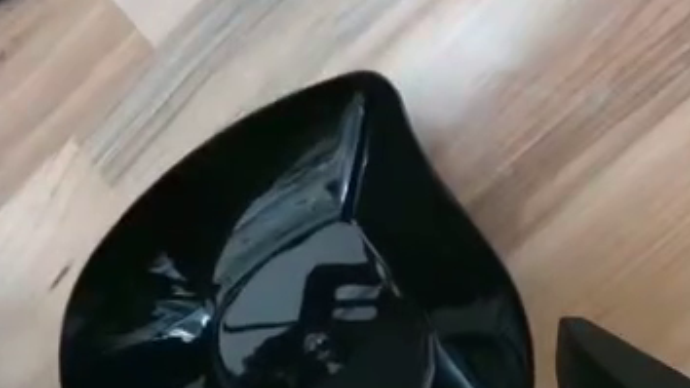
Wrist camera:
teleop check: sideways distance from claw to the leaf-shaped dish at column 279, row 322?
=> Looks like 38 mm left.
